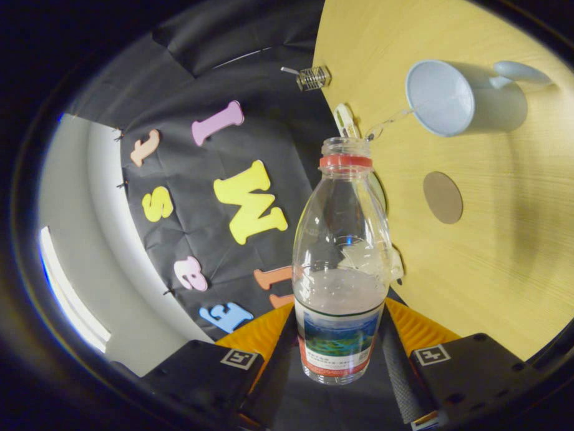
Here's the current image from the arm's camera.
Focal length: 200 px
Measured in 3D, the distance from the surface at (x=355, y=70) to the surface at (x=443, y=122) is 42.4 cm.
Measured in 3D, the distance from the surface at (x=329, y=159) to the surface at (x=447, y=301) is 50.7 cm.
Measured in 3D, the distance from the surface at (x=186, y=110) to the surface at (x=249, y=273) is 105.4 cm.
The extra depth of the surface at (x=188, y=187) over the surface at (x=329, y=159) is 86.1 cm.
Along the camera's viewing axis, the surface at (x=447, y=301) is 33.8 cm out.
